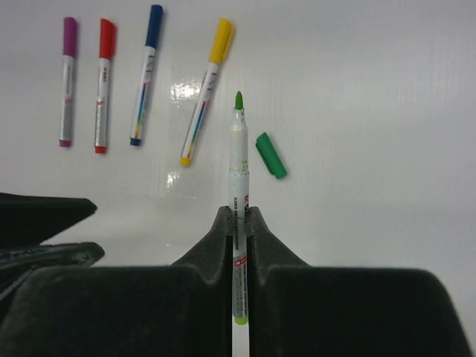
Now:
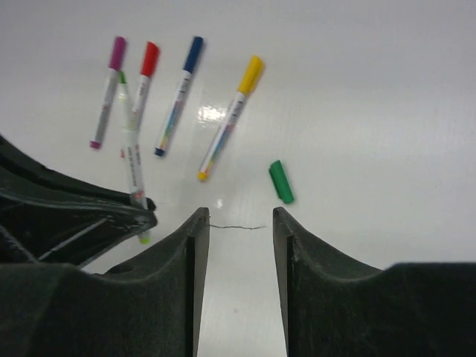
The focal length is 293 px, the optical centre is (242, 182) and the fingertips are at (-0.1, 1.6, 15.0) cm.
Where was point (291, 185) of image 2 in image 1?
[281, 159]
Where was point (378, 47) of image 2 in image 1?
out of view
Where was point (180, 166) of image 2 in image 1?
[160, 154]
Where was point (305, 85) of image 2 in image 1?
[283, 44]
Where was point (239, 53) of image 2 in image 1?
[205, 17]
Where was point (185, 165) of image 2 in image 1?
[165, 152]
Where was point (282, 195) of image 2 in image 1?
[273, 170]
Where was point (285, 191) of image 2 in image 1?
[276, 165]
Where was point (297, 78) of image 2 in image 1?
[274, 38]
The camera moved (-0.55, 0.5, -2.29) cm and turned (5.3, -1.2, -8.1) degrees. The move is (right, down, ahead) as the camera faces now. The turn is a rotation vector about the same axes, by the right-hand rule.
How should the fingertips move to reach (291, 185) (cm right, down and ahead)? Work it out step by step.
In image 1: (281, 159)
Lens distortion: small
Corrected for the turn = (281, 159) rotated by (-5.3, 1.2, 8.1) degrees = (288, 192)
Parallax in y = 192 − 185 = 7 px, too small to triangulate
Estimated depth ≈ 28.5 cm
Right of the camera = (x − centre x) × depth ÷ focal length = (291 − 242) × 28.5 ÷ 293 = 4.8 cm
Down from the camera = (y − centre y) × depth ÷ focal length = (185 − 182) × 28.5 ÷ 293 = 0.3 cm
From the fingertips = (right, down, depth) − fingertips = (4.8, 0.3, 28.5) − (-0.1, 1.6, 15.0) = (4.9, -1.3, 13.5) cm
Between the fingers? no
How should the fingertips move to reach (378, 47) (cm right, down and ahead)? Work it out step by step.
In image 1: out of view, so can't triangulate
Estimated depth ≈ 28.0 cm
Right of the camera ≈ 13.1 cm
Down from the camera ≈ -13.1 cm
From the fingertips = (right, down, depth) − fingertips = (13.1, -13.1, 28.0) − (-0.1, 1.6, 15.0) = (13.2, -14.7, 13.0) cm
Between the fingers? no
